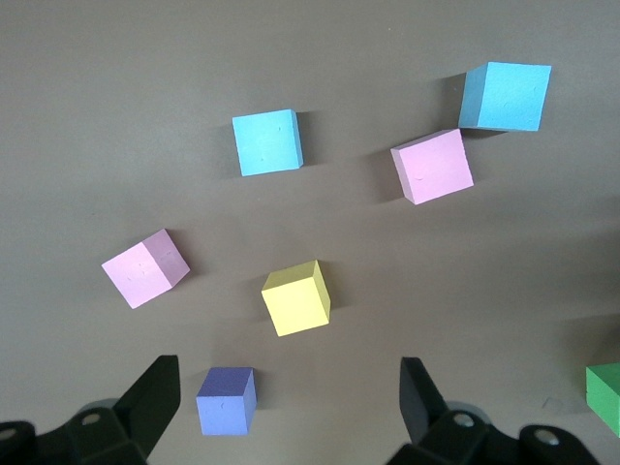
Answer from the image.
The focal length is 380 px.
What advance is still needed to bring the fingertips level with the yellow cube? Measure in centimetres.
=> About 25.7 cm
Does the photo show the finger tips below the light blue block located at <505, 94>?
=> Yes
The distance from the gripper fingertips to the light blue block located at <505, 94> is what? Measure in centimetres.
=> About 33.8 cm
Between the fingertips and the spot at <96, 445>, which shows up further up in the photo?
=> The fingertips
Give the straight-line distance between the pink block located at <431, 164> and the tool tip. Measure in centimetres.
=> About 28.5 cm
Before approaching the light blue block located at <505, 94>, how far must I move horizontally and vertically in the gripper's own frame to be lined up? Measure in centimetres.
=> 19.4 cm right; 18.1 cm up
